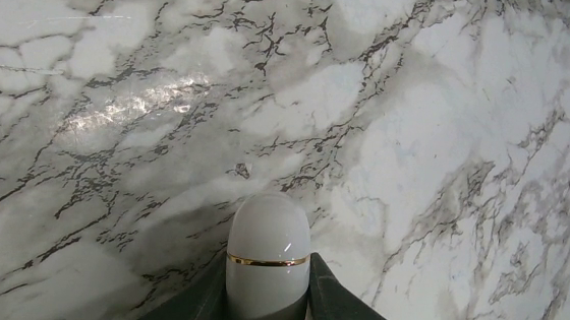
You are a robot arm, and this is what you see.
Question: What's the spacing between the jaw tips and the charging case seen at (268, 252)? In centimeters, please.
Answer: Approximately 3.3 cm.

